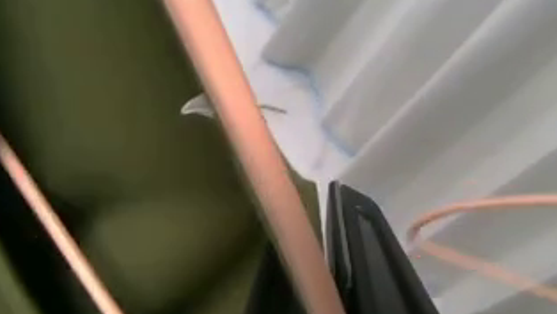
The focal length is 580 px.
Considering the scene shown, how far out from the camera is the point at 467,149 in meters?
1.20

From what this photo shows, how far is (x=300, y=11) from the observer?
4.801 ft

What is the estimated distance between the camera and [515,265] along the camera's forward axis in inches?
43.69

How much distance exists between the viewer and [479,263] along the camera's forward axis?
1.23 metres

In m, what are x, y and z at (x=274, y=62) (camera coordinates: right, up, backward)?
(-0.013, 0.250, -1.587)

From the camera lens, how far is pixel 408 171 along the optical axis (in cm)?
132.9

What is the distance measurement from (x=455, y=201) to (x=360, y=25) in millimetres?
472

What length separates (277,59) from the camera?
158.0 centimetres

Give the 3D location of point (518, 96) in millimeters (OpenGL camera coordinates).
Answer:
(444, 110, -1085)

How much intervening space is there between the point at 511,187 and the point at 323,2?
63.1cm

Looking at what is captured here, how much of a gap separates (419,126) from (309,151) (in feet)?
1.07

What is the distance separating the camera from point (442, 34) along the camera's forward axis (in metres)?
1.20

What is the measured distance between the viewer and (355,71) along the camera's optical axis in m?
1.43

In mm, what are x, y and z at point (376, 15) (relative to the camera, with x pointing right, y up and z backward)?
(221, 317, -1344)

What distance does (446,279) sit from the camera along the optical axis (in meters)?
1.31

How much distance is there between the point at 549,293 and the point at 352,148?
0.62 meters
